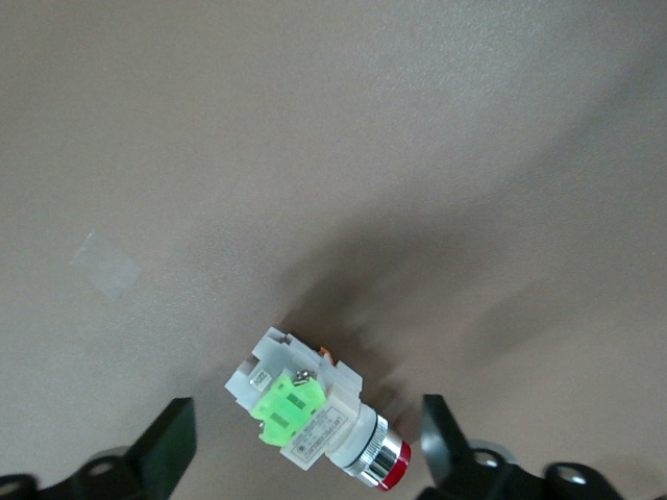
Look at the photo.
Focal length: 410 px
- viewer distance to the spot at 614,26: 6 inches
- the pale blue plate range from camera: No pale blue plate in this image
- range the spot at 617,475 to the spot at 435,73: 8 inches
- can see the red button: Yes
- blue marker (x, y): Can't see any blue marker
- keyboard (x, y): Can't see any keyboard
